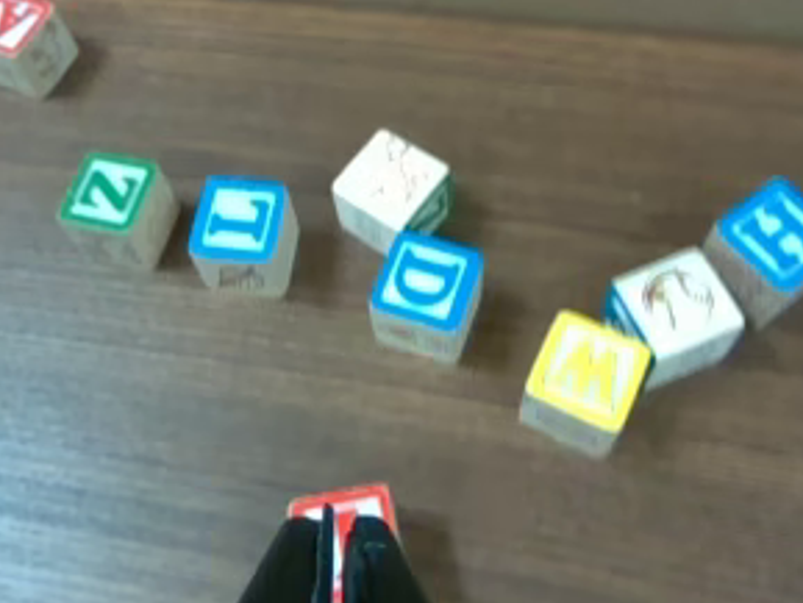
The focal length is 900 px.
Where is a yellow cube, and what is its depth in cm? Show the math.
Pixel: (587, 373)
Endpoints: (557, 440), (608, 329)
Size in the image = √((608 − 557)² + (440 − 329)²) = 122 px
Actual size ≈ 3.9 cm
Distance = focal length × actual size ÷ size in the image = 900 × 3.9 ÷ 122 = 28.8 cm
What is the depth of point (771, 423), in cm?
28.8
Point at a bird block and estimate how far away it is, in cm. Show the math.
Pixel: (243, 232)
Endpoints: (235, 293), (253, 180)
Size in the image = √((253 − 235)² + (293 − 180)²) = 114 px
Actual size ≈ 4.1 cm
Distance = focal length × actual size ÷ size in the image = 900 × 4.1 ÷ 114 = 32.4 cm
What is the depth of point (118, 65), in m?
0.395
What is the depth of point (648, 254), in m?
0.321
